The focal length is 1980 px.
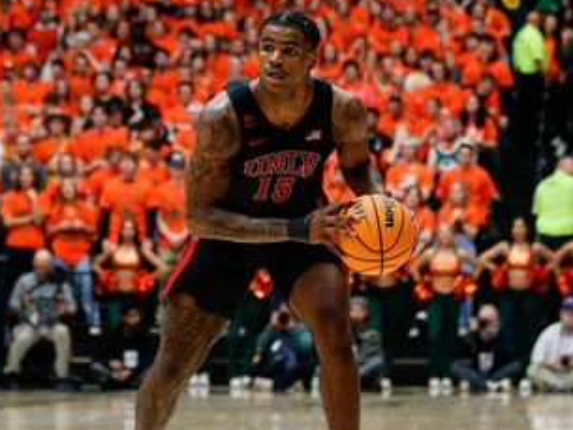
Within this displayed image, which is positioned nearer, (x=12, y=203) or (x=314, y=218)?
(x=314, y=218)

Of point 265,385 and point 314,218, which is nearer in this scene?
point 314,218

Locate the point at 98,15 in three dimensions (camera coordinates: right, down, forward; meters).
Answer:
(-2.24, -2.37, 23.48)

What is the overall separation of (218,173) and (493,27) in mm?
14074

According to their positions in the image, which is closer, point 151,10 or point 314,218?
point 314,218

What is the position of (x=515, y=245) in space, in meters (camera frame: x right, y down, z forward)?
(2.09, 0.27, 18.24)

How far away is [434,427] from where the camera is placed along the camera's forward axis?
44.2ft

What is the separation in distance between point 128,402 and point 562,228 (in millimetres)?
4890

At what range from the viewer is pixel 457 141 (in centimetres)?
1912

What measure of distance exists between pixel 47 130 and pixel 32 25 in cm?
353

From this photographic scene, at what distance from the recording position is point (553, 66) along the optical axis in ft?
68.6

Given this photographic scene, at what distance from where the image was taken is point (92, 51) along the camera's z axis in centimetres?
2217

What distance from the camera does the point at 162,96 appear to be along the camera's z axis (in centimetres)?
2091

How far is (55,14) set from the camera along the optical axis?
23494mm

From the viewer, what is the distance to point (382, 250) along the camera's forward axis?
7359 millimetres

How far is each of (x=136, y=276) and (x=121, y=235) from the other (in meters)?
0.43

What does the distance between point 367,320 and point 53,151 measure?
12.6 feet

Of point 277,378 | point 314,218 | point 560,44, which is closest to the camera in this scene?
point 314,218

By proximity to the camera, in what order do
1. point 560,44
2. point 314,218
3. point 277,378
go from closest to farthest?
point 314,218 < point 277,378 < point 560,44

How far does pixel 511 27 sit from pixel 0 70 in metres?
5.70

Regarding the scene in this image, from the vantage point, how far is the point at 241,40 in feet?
71.4

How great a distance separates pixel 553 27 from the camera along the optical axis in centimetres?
2093

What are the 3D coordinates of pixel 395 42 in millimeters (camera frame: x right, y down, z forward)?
(1154, -1828, 20958)
